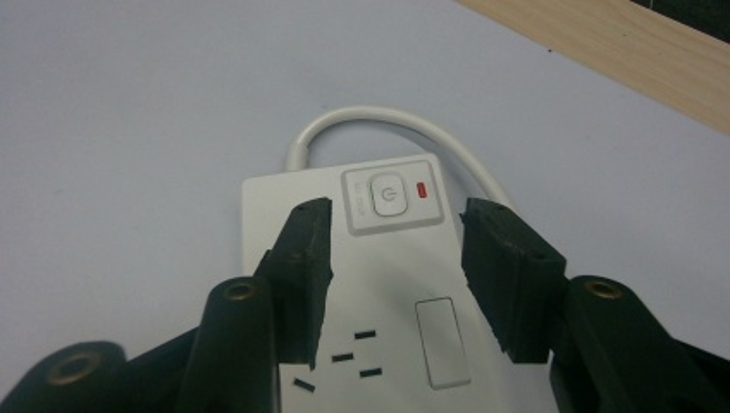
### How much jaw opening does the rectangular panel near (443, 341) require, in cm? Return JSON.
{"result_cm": 1.3}

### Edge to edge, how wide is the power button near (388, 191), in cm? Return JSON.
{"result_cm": 1.3}

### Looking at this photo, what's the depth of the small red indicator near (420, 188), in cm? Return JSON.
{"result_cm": 15.2}

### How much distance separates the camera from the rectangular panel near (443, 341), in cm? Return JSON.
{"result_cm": 13.1}

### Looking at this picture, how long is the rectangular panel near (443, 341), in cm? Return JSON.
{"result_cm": 2.9}

